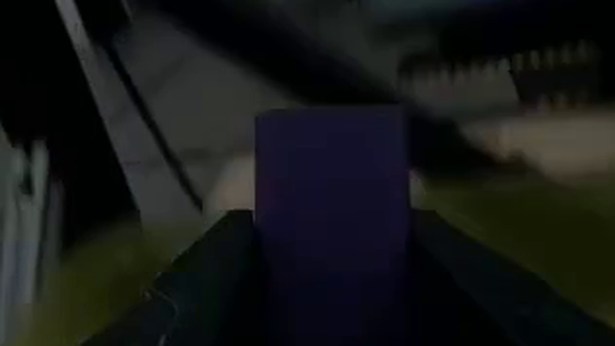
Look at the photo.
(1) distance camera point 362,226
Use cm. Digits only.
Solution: 9.5
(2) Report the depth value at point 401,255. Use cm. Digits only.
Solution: 9.5
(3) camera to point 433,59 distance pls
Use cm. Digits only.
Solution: 51.3
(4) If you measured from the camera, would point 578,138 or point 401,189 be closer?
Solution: point 401,189
